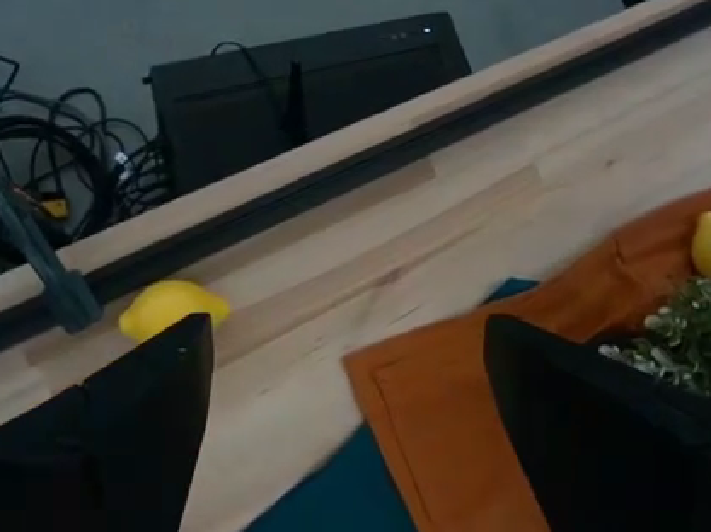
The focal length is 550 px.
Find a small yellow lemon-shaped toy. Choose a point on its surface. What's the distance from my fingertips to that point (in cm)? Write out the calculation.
Where the fingertips would meet: at (353, 346), depth ~ 11.0 cm
Small yellow lemon-shaped toy: at (171, 300), depth ~ 31.2 cm
Ahead = object depth - fingertip depth = 31.2 - 11.0 = 20.2 cm
Right of the fingertips ~ -8.4 cm
Down from the fingertips ~ 1.0 cm
Distance = sqrt(ahead**2 + right**2 + down**2) = sqrt(20.2**2 + (-8.4)**2 + 1.0**2) = 21.9 cm
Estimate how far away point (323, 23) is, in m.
1.322
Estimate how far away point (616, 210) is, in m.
0.424
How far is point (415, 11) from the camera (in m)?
1.378
